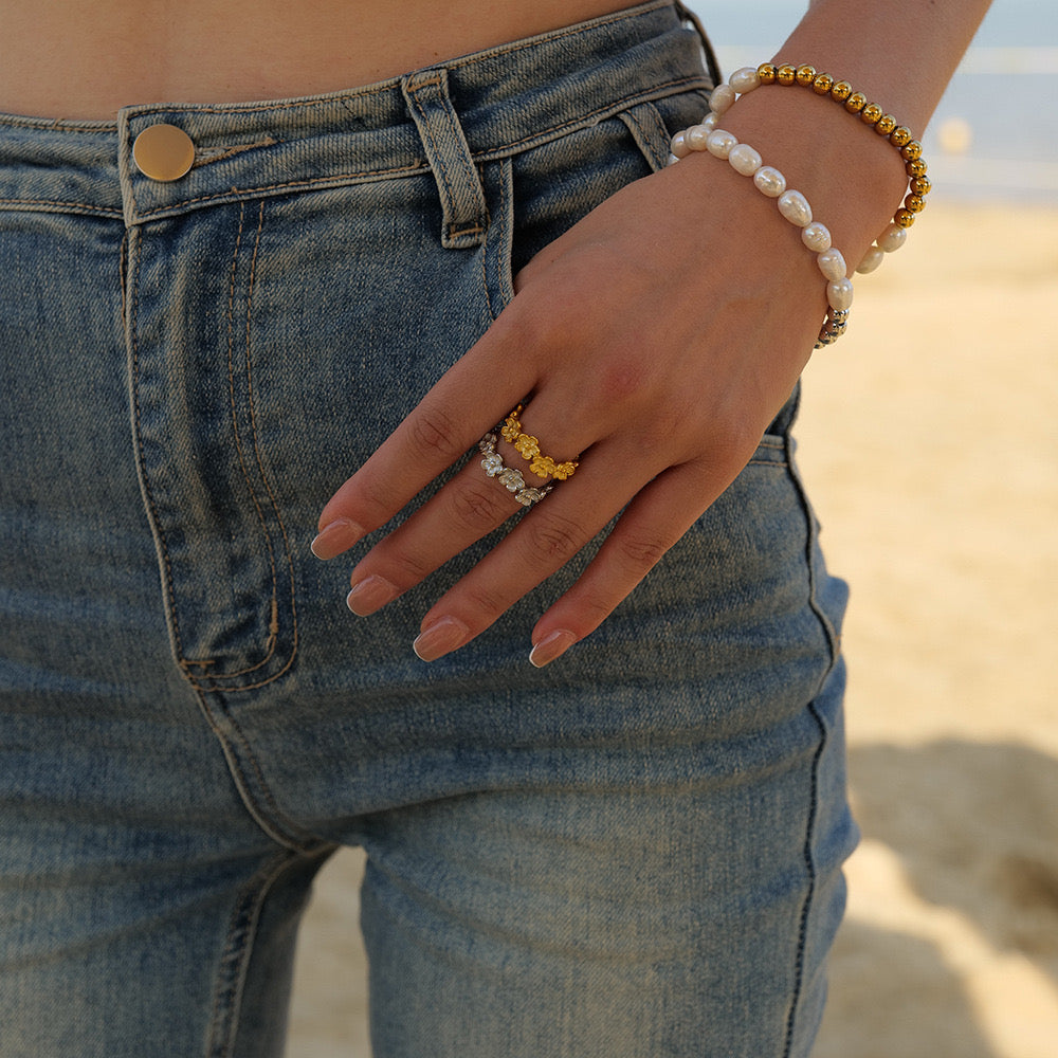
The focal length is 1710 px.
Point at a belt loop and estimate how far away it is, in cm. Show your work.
Pixel: (448, 159)
Edges: (422, 70), (473, 245)
Size in the image = √((473 - 422)² + (245 - 70)²) = 182 px
Actual size ≈ 5.4 cm
Distance from the camera = focal length · actual size / size in the image = 1710 · 5.4 / 182 = 50.7 cm
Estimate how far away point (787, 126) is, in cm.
49.8
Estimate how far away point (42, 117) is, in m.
0.531
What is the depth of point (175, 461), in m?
0.511
